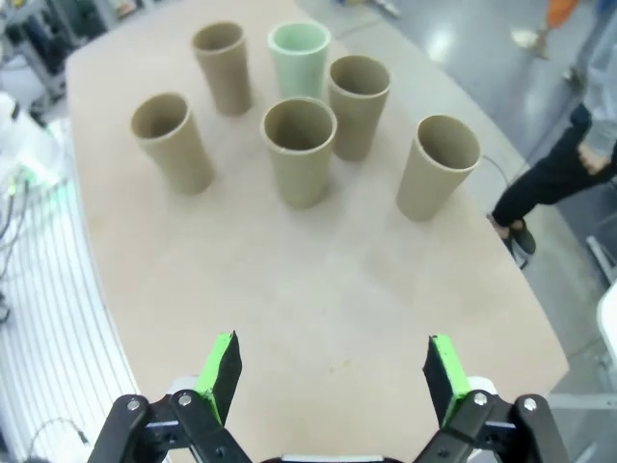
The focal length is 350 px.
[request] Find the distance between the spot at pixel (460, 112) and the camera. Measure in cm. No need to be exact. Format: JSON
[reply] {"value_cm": 174}
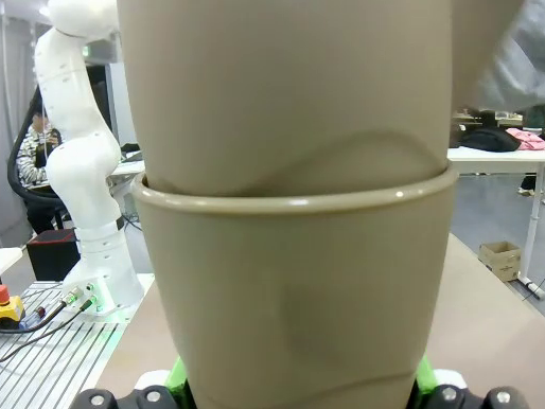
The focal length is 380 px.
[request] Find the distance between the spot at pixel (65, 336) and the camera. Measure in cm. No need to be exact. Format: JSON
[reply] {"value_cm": 73}
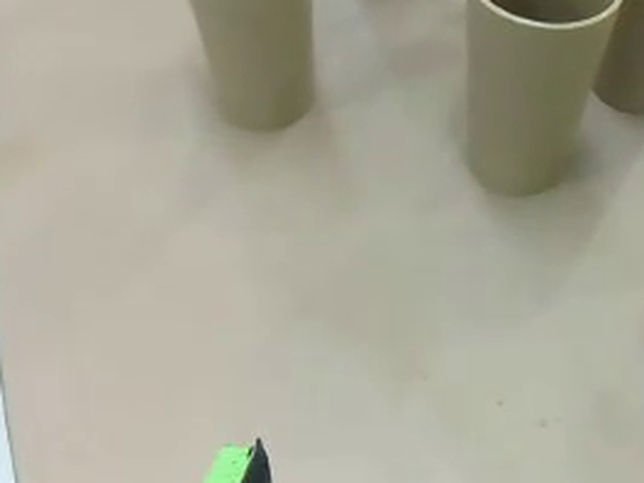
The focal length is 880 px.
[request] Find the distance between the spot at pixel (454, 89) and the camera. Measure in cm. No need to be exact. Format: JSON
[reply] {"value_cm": 62}
